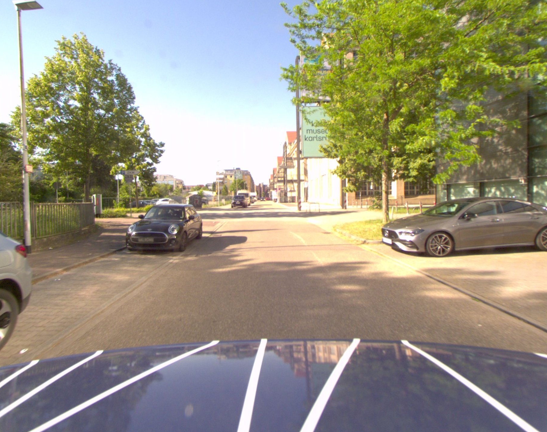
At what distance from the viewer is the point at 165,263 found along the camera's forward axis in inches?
297

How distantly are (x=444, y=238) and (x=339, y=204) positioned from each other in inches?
1099

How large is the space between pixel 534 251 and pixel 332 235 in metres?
6.31

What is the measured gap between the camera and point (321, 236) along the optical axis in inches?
476

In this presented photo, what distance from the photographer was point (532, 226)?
695 centimetres

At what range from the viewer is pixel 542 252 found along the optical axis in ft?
23.0

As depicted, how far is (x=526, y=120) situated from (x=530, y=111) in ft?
1.20

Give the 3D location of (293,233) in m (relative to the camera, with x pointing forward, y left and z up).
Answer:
(12.84, -0.89, -0.79)

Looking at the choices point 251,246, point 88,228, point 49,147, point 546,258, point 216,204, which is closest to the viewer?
point 546,258

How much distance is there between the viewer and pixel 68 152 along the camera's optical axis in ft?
61.4

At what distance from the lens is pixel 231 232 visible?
44.8 ft

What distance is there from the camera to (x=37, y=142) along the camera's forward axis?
55.7ft

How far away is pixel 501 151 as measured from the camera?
1122 cm

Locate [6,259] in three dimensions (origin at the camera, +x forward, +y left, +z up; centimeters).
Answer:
(298, 299, -48)

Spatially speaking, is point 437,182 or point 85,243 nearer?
point 437,182

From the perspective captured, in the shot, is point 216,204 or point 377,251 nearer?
point 377,251

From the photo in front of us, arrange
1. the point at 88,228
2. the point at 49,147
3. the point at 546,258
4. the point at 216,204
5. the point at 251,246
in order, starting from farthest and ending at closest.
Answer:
the point at 216,204 > the point at 49,147 > the point at 88,228 > the point at 251,246 > the point at 546,258

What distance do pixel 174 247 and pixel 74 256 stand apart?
9.58 feet

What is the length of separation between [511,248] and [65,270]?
1081cm

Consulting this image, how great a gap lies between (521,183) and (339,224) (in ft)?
24.9

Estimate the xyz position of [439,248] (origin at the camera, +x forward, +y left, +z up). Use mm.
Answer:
(6981, -4082, -794)

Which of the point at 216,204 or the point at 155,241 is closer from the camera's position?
the point at 155,241

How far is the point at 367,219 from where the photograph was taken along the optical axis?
683 inches
